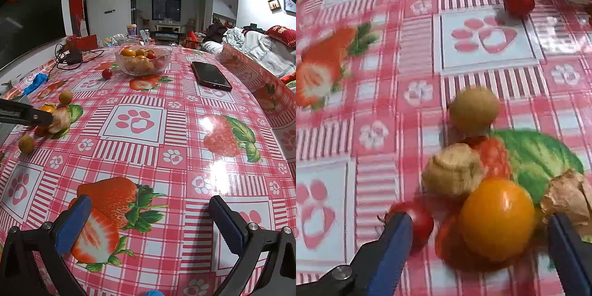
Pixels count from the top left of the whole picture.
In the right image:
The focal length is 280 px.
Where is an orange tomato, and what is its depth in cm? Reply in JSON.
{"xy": [497, 224], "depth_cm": 11.3}
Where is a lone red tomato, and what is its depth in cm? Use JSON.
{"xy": [519, 2], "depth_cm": 19.0}
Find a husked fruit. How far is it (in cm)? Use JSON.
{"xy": [453, 170], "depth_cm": 13.0}
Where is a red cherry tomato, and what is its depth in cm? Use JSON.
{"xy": [418, 222], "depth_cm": 12.6}
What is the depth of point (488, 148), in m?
0.16
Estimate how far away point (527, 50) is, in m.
0.19
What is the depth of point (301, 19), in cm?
23.3
